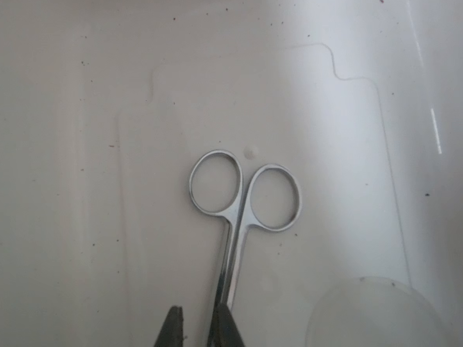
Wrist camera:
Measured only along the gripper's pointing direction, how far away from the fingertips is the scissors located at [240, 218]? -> 4.5 centimeters
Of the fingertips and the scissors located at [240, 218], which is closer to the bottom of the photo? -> The fingertips
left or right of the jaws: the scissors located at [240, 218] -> Right
